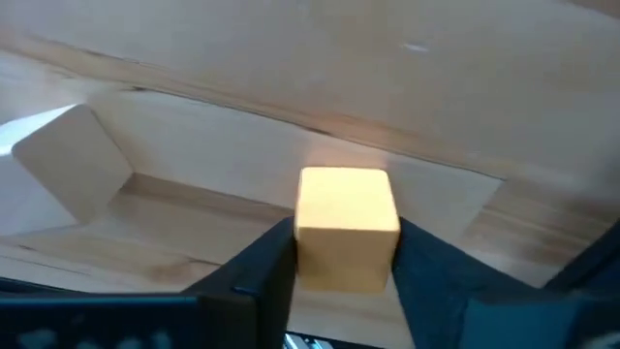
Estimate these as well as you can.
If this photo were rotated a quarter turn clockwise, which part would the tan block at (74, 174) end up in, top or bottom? Top
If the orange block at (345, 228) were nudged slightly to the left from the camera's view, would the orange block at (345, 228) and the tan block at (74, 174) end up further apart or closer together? Closer together
